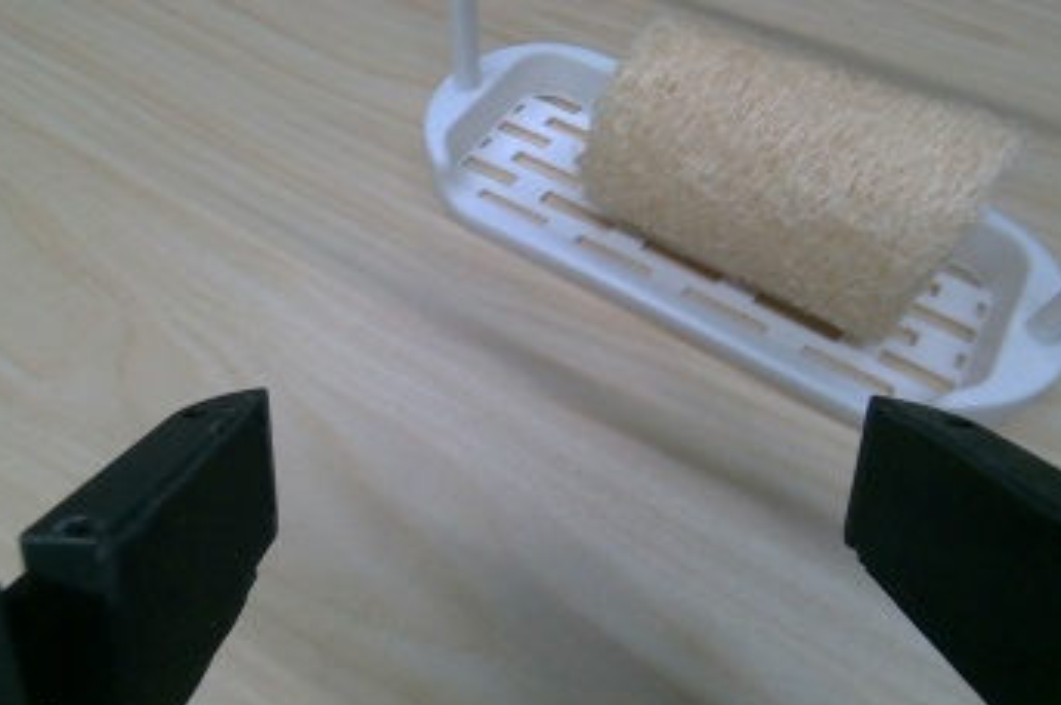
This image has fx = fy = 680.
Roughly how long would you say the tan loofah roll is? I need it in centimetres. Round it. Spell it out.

seven centimetres

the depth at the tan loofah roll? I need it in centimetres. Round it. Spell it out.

thirteen centimetres

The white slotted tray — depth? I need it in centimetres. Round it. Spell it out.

sixteen centimetres

